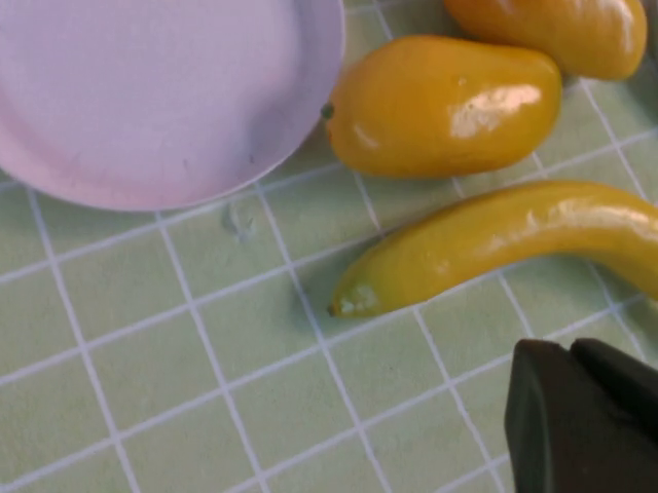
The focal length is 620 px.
Q: Can you tell if the spot at (180, 290) is more than 0.4 metres away from the camera? (Y/N)
A: N
Q: distance camera the spot at (280, 317)
Give it in meters. No need to be exact. Just the number.
A: 0.29
Q: Which of the spot at (99, 346) or the spot at (448, 34) is the shorter distance from the camera?
A: spot at (99, 346)
Q: What is the depth value of the spot at (611, 80)? Give it in meters. No need to be exact. Just the number.
A: 0.32
Q: Tell me how far into the scene the spot at (452, 348) sits, measured from the camera. Give it in meters. No need to be exact. Just the number.
A: 0.29
Q: Judge whether the spot at (532, 197) lies more than 0.65 metres away from the camera. (Y/N)
A: N
